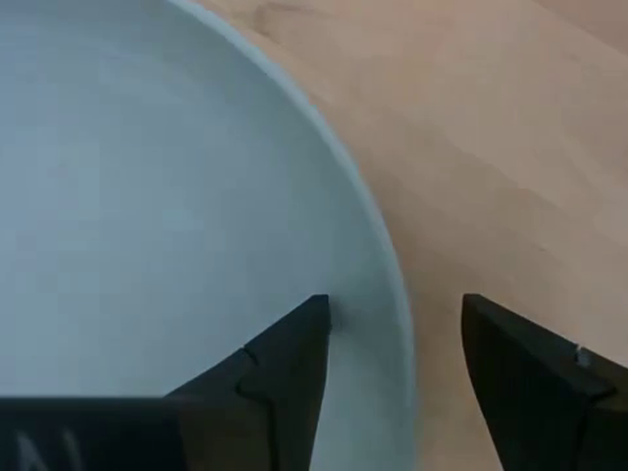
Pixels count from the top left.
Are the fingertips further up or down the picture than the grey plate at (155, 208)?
down
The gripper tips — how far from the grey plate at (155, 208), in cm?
about 6.8 cm
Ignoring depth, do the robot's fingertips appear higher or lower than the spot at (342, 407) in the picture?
higher
